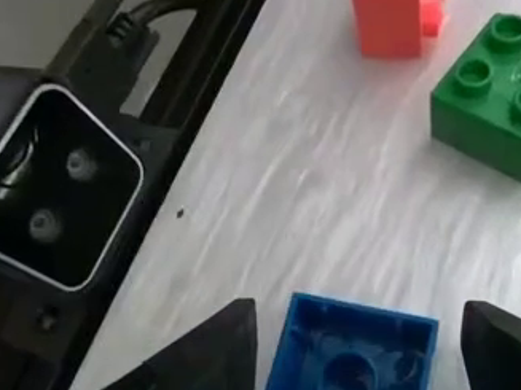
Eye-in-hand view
Prompt: To crop away whatever lies beyond the blue block at pixel (344, 386), on the side opposite the green block at pixel (513, 91), which edge of the image would you trim, right or left?
Response: left

Prompt: Using top-left origin pixel coordinates, which of the green block at pixel (513, 91) or the blue block at pixel (344, 386) has the minimum vertical coordinate?
Response: the green block

Prompt: Would tapping the blue block at pixel (344, 386) from the left move it closer to the middle of the image?
Response: no

Prompt: Reading the photo as a north-up map, which of the blue block at pixel (344, 386) or the green block at pixel (513, 91) would you reach first when walking in from its southern edge?
Response: the blue block

Prompt: Pulling the green block at pixel (513, 91) toward the side edge of the photo it's farthest from: right or left?
Response: left

